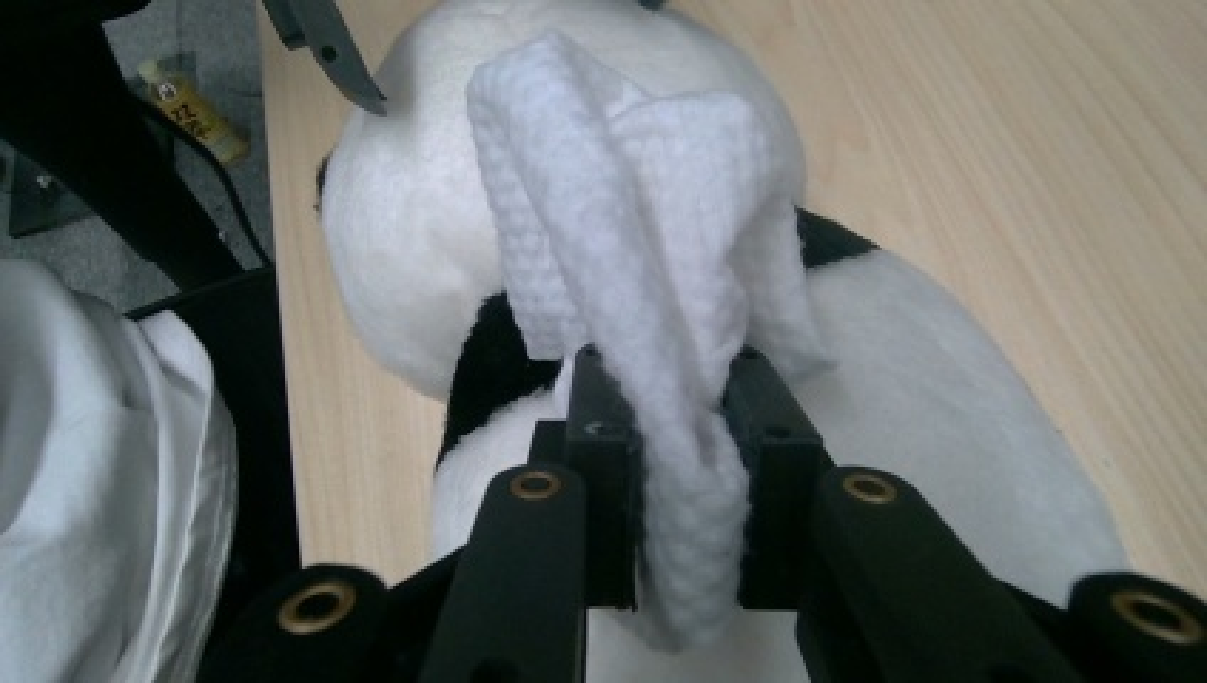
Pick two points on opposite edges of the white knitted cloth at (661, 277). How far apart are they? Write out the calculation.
True size ≈ 8.5 cm
Edges: (619, 75), (731, 610)
Size in the image = sqrt((731 - 619)^2 + (610 - 75)^2) = 547 px
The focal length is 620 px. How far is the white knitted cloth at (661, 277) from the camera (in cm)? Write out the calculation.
Distance = focal length * true size / size in the image = 620 * 8.5 / 547 = 9.6 cm
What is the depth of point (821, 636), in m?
0.07
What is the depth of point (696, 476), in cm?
7.9
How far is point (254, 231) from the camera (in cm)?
108.3
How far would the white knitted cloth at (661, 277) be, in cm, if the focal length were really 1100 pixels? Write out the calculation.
Distance = focal length * true size / size in the image = 1100 * 8.5 / 547 = 17.1 cm
